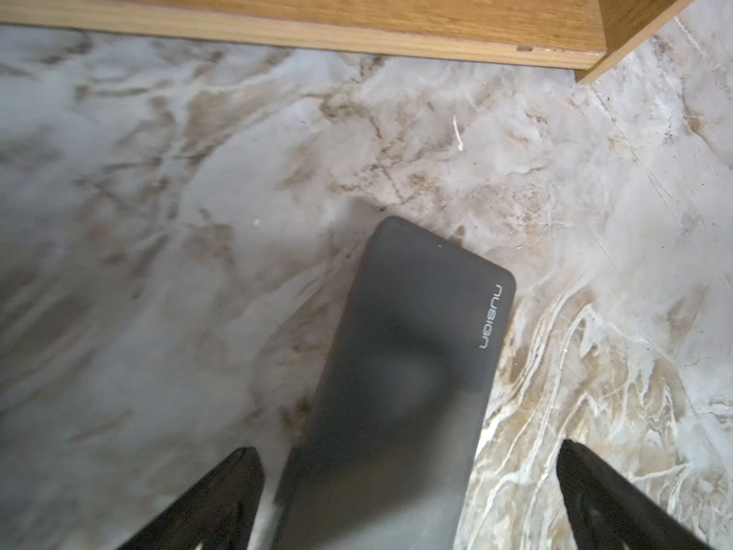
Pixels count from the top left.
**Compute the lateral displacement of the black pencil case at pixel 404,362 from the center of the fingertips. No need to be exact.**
2 millimetres to the left or so.

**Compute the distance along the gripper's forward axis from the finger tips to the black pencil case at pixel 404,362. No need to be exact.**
31 millimetres more.

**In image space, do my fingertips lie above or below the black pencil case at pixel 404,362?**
The fingertips appear below the black pencil case at pixel 404,362 in the shot.

